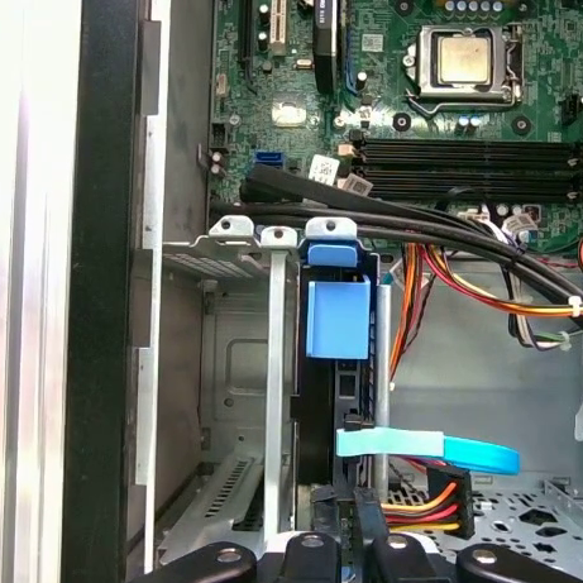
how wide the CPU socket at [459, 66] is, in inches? I'd put it at 2.0in.
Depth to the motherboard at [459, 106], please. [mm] About 311mm.
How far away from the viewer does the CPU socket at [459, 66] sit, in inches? Depth: 12.1in.
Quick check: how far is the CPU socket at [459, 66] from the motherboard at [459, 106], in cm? Best guess: 2.4cm.
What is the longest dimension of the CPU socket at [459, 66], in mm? I make the CPU socket at [459, 66] about 73mm.
